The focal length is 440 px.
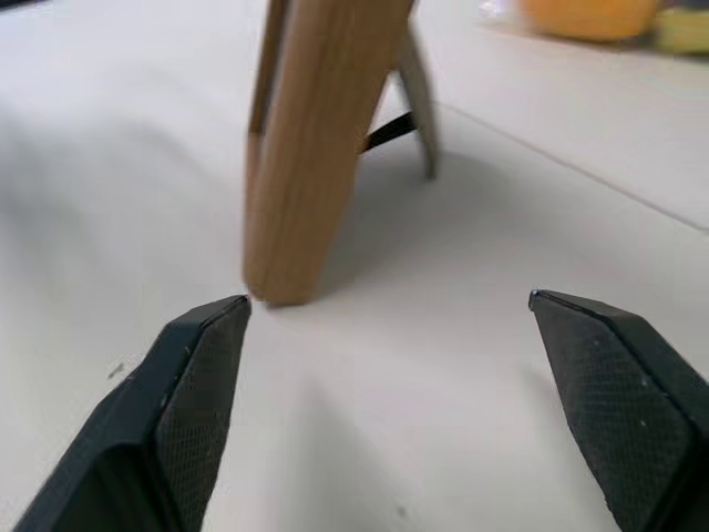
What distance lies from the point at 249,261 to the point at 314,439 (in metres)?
0.068

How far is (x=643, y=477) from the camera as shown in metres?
0.064

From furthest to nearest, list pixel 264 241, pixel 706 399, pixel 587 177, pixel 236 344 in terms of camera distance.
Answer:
1. pixel 587 177
2. pixel 264 241
3. pixel 236 344
4. pixel 706 399

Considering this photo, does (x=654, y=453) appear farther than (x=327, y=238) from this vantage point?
No

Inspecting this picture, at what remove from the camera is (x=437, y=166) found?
217 millimetres

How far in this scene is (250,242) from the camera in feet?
0.495

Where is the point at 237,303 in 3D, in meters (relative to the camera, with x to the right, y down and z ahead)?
(-0.024, 0.008, 0.095)

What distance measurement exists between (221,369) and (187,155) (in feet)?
0.693

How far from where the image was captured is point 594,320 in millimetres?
77

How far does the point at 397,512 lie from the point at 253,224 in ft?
0.317

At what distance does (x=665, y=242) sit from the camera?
17.6 cm

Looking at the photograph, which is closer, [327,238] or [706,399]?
[706,399]

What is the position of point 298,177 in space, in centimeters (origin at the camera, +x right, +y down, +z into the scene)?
(-1.6, -2.7, 13.5)

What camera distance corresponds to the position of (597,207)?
19.4 centimetres

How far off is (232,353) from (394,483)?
53mm

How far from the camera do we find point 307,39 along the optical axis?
11.4 centimetres

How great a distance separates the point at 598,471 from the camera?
0.244 ft

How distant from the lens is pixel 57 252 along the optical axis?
204 millimetres

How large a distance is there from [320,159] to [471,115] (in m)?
0.156

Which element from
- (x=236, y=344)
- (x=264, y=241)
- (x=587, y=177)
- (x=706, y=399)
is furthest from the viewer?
(x=587, y=177)

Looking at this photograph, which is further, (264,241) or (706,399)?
(264,241)

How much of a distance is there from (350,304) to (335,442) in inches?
2.25

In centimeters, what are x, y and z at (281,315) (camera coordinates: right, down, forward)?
(-2.5, 1.8, 16.0)
